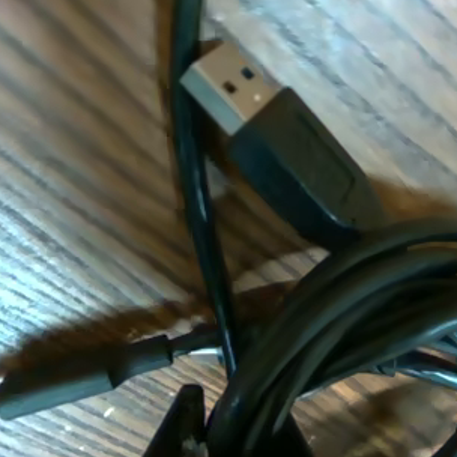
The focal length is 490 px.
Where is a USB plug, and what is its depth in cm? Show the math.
Pixel: (277, 125)
Edges: (202, 55), (354, 234)
Apparent size = √((354 - 202)² + (234 - 55)²) = 235 px
Physical size ≈ 4.1 cm
Depth = focal length × physical size / apparent size = 490 × 4.1 / 235 = 8.5 cm
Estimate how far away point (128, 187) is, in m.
0.09
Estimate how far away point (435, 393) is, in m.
0.13
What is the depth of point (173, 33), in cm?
8.1
